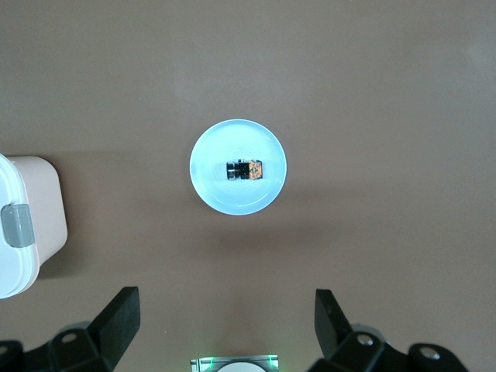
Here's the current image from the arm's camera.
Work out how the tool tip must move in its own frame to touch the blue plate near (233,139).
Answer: left 0.016 meters, up 0.102 meters and forward 0.431 meters
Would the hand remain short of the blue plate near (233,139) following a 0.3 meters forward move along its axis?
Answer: yes
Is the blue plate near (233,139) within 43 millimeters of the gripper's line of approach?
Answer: no
